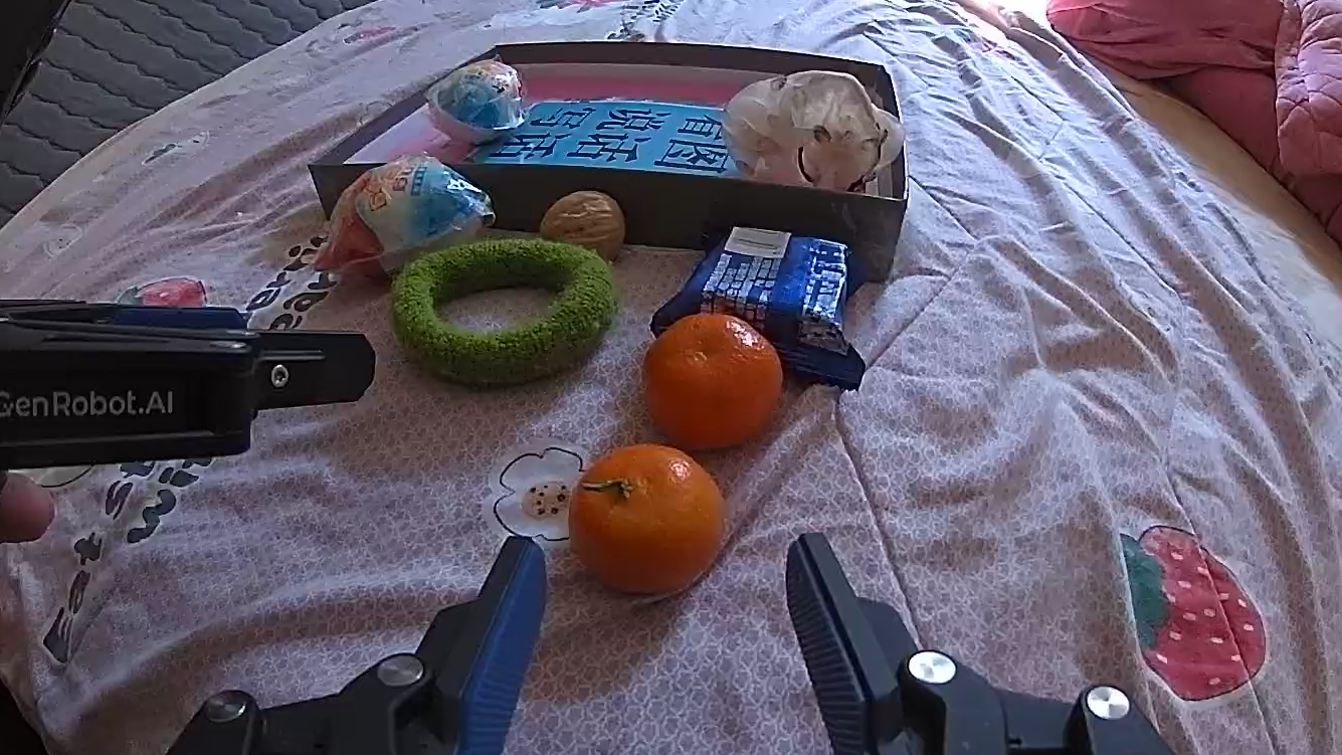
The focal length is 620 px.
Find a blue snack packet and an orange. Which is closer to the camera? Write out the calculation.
Blue snack packet: at (785, 285), depth ≈ 19.7 cm
Orange: at (645, 512), depth ≈ 14.0 cm
Depths: 14.0 < 19.7
Closer to the camera: orange
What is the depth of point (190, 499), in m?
0.164
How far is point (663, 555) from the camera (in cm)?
13.9
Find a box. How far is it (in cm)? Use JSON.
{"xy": [674, 203], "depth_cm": 24.3}
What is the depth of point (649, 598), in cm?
14.8
